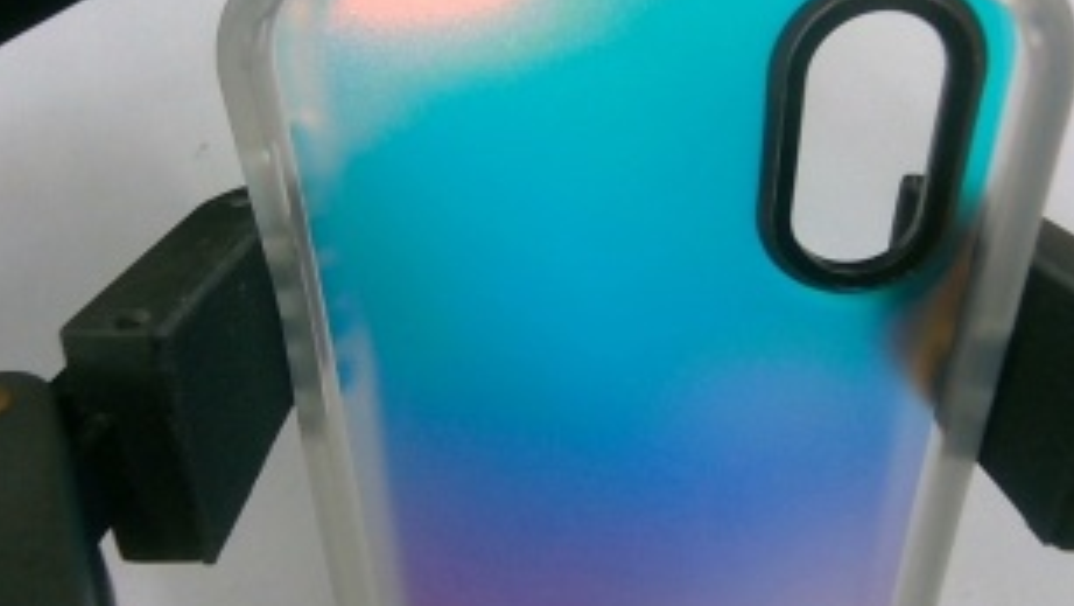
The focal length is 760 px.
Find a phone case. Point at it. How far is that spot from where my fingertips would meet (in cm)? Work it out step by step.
Where the fingertips would meet: pixel (604, 281), depth ≈ 11.2 cm
Phone case: pixel (613, 390), depth ≈ 7.9 cm
Ahead = object depth − fingertip depth = 7.9 − 11.2 = -3.3 cm
Right of the fingertips ≈ -0.2 cm
Down from the fingertips ≈ 0.9 cm
Total distance = √(ahead² + right² + down²) = √((-3.3)² + (-0.2)² + 0.9²) = 3.4 cm
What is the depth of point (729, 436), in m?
0.080
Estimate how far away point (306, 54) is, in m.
0.068
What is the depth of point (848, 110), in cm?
25.7
